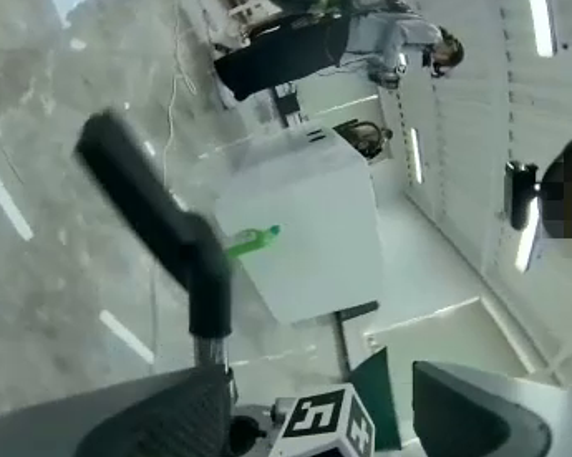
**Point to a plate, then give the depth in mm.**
The camera can't see the plate from here.

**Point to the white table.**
(305, 217)

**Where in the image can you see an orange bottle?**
I don't see any orange bottle in this image.

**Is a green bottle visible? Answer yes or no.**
Yes

